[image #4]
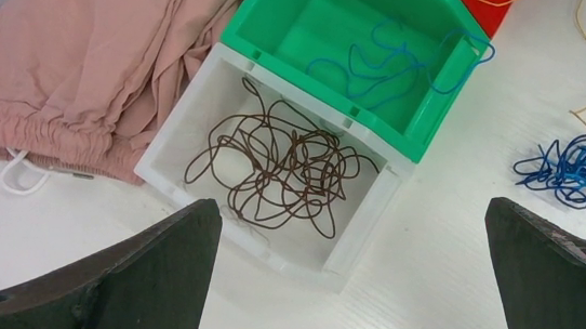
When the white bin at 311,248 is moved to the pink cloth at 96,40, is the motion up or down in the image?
up

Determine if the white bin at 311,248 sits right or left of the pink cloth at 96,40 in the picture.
right

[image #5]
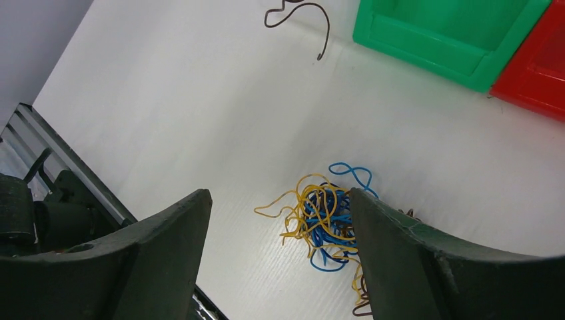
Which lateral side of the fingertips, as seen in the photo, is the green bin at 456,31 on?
right

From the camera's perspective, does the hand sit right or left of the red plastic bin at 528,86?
left

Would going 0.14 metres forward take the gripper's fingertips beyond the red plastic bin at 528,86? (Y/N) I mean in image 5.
Y

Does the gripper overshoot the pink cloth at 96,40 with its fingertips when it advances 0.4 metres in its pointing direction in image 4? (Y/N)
Y

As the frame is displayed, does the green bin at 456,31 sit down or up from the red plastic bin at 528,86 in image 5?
up

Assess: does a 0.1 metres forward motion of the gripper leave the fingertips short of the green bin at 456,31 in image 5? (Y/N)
Y

